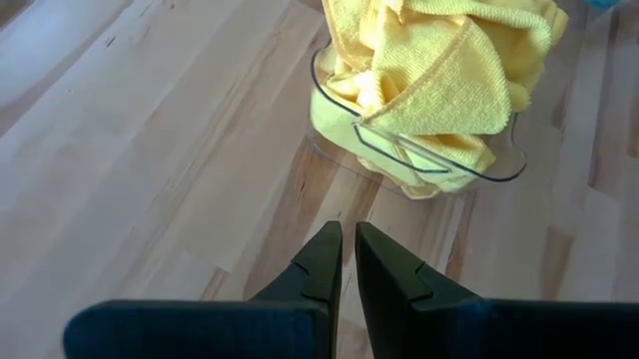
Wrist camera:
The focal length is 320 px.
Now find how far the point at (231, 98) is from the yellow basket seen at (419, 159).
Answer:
197 millimeters
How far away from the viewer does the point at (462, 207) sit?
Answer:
328 millimeters
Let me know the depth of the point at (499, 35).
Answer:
225 millimeters
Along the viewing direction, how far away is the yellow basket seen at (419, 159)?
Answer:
217 millimeters
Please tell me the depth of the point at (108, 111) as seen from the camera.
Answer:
293 millimeters
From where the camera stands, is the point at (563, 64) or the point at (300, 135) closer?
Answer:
the point at (300, 135)
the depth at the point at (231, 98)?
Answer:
319 millimeters
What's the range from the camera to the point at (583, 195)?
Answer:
359 millimeters
